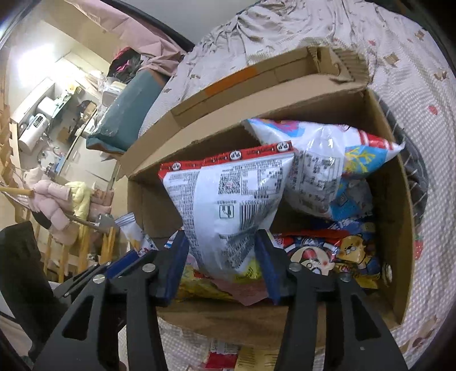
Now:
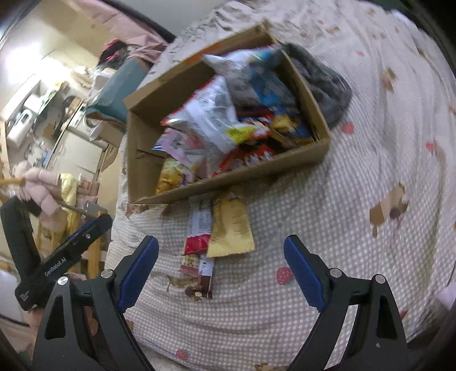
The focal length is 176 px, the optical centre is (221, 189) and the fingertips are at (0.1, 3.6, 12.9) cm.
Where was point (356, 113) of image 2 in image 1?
[428, 218]
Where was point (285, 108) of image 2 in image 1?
[361, 224]
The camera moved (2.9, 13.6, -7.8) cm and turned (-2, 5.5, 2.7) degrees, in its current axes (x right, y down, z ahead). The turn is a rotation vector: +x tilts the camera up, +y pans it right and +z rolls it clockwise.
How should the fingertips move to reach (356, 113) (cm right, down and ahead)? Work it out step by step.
Match in image 1: (428, 218)
Lens distortion: too large to triangulate
Depth by eye ≈ 18.6 cm
Right of the camera ≈ 20.3 cm
Down from the camera ≈ -11.5 cm
From the fingertips = (right, down, depth) - fingertips = (20.3, -11.5, 18.6) - (0.1, 3.6, 12.9) = (20.2, -15.1, 5.7) cm
Between the fingers? no
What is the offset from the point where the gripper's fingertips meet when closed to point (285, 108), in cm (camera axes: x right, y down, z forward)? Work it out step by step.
Match in image 1: (361, 224)
Lens distortion: too large to triangulate
Depth by eye ≈ 21.4 cm
Right of the camera ≈ 9.0 cm
Down from the camera ≈ -11.3 cm
From the fingertips = (right, down, depth) - fingertips = (9.0, -11.3, 21.4) - (0.1, 3.6, 12.9) = (8.9, -14.9, 8.5) cm
Between the fingers? no
